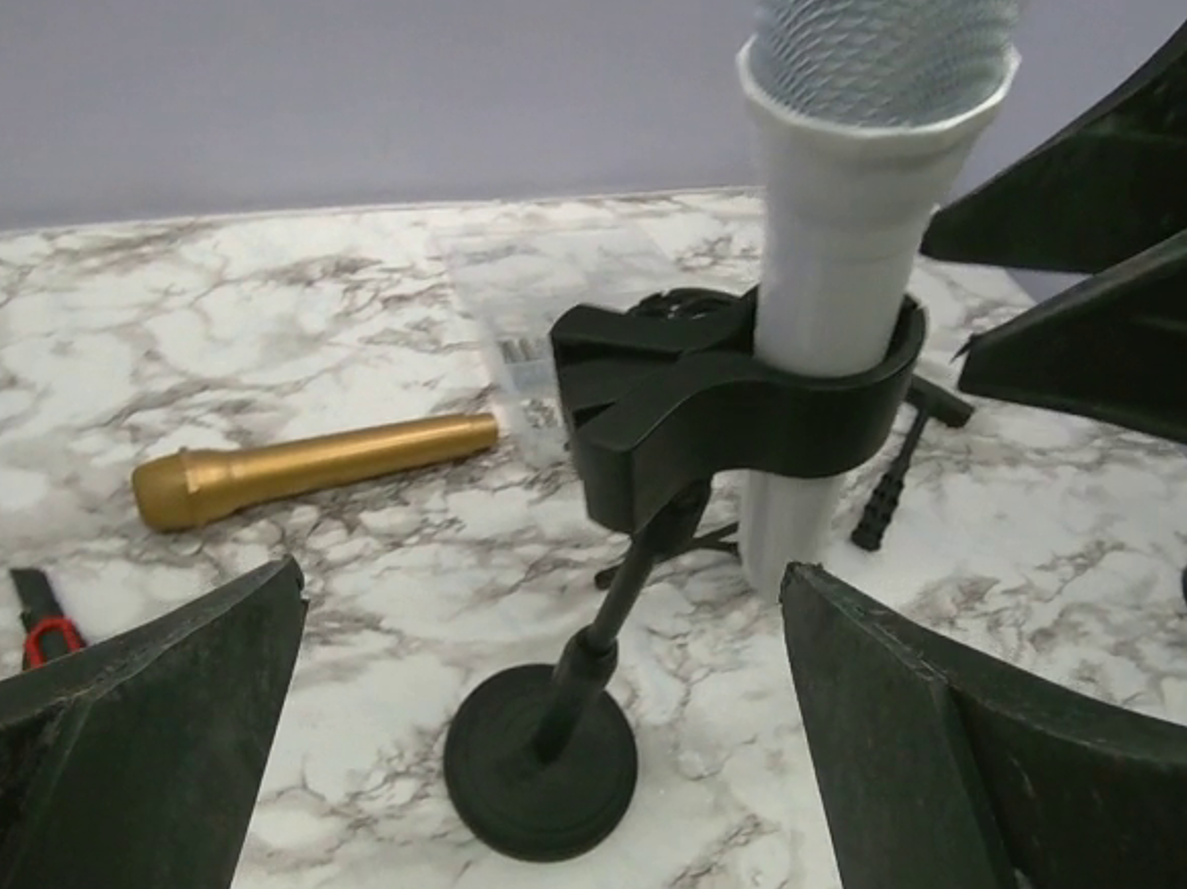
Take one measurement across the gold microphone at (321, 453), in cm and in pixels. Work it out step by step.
True size: about 21.6 cm
Edges: (138, 502), (472, 414)
Size in the image = sqrt((472 - 138)^2 + (502 - 414)^2) = 345 px
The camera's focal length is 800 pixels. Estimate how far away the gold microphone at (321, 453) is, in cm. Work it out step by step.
Distance = focal length * true size / size in the image = 800 * 21.6 / 345 = 50.1 cm
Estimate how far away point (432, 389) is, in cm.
60.9
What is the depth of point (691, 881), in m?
0.430
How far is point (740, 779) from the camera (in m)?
0.470
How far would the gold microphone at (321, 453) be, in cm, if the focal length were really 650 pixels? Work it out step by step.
Distance = focal length * true size / size in the image = 650 * 21.6 / 345 = 40.7 cm
